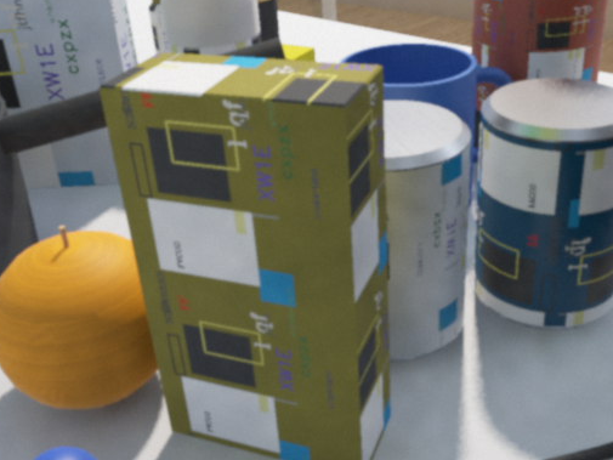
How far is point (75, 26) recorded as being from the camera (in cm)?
50.4

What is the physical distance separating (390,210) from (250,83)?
0.331 feet

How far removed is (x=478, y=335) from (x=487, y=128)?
0.346 ft

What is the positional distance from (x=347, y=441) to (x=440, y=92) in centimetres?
21.9

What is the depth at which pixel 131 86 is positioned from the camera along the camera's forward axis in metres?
0.256

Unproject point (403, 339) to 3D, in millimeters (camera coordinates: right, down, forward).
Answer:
(46, 52, 361)

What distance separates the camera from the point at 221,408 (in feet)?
1.052

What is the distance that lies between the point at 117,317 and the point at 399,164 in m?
0.135

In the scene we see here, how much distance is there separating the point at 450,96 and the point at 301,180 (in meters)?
0.219

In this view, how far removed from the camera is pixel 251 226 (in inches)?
10.45

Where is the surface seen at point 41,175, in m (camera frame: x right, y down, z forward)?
(-0.196, -0.041, 0.563)

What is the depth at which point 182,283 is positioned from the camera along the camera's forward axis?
0.959 ft

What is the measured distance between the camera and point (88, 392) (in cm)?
32.7

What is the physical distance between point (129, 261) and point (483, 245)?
176mm

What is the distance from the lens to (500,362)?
367 millimetres

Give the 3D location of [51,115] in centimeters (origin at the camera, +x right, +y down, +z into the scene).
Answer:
(-14.4, -6.4, 42.7)

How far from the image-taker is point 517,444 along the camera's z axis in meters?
0.322

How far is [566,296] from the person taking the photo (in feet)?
1.212
